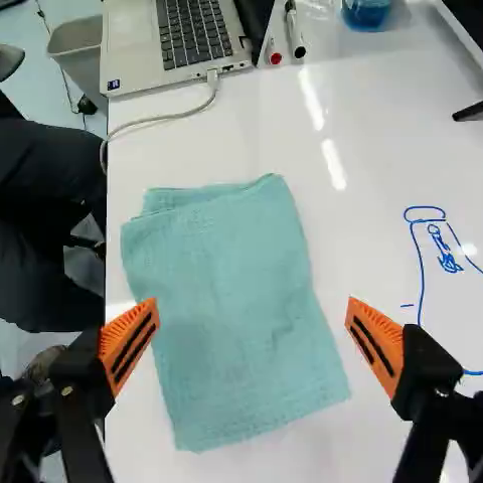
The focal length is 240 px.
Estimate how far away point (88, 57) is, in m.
1.066
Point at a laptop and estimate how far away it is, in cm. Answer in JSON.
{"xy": [185, 45], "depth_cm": 35.7}
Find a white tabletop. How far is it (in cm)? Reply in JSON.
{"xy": [370, 151], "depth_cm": 29.1}
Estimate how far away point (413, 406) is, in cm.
10.4
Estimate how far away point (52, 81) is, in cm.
154.2
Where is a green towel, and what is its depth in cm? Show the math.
Location: (233, 312)
Opposite edges: (196, 188), (266, 430)
Apparent size = sqrt((266 - 196)^2 + (430 - 188)^2) = 252 px
Real size: about 24.3 cm
Depth = focal length * real size / apparent size = 240 * 24.3 / 252 = 23.1 cm
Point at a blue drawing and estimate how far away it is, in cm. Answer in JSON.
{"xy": [448, 264], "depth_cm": 24.2}
